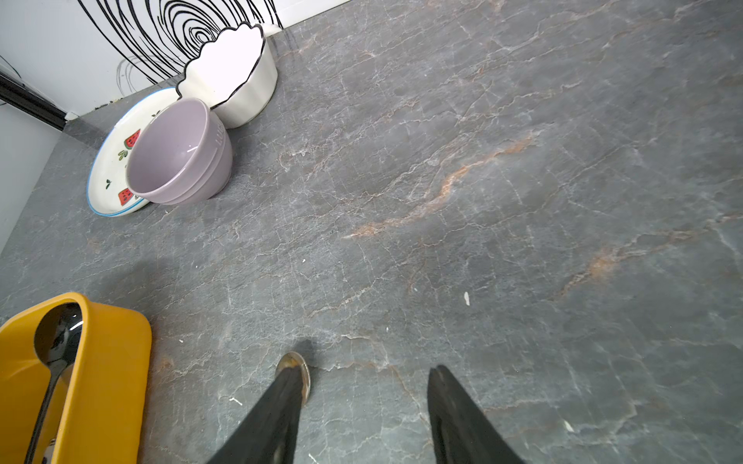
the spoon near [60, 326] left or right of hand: Left
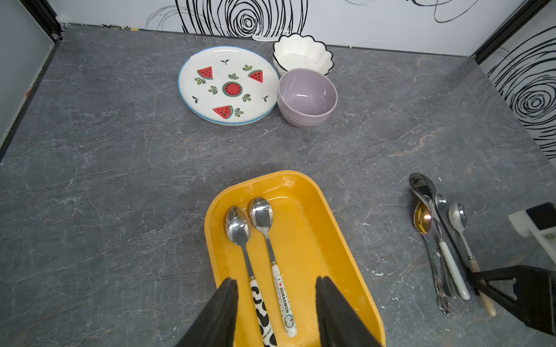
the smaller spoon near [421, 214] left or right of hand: Right
